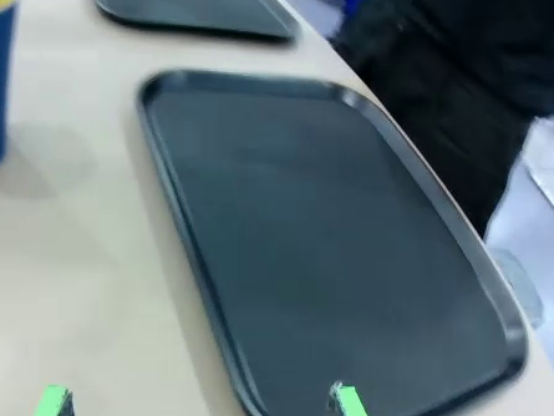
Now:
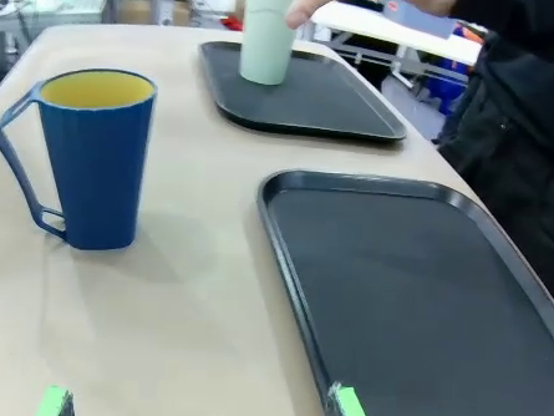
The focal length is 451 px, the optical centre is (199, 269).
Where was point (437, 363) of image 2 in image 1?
[329, 266]
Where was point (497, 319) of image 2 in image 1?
[393, 220]
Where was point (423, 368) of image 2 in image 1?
[315, 271]
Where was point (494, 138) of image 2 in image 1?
[390, 37]
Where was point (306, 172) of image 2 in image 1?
[190, 71]
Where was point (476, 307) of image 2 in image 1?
[370, 207]
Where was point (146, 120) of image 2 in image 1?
[8, 29]
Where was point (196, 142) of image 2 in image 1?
[73, 46]
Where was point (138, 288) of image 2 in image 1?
[12, 206]
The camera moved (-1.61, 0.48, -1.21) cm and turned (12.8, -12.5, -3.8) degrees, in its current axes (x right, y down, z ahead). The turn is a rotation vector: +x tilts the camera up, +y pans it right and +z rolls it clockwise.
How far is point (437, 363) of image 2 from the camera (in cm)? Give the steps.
In image 1: (329, 266)
Lens distortion: too large to triangulate
Estimated depth ≈ 28.5 cm
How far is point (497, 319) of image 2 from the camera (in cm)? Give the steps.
In image 1: (393, 220)
Lens distortion: too large to triangulate
Estimated depth ≈ 32.2 cm
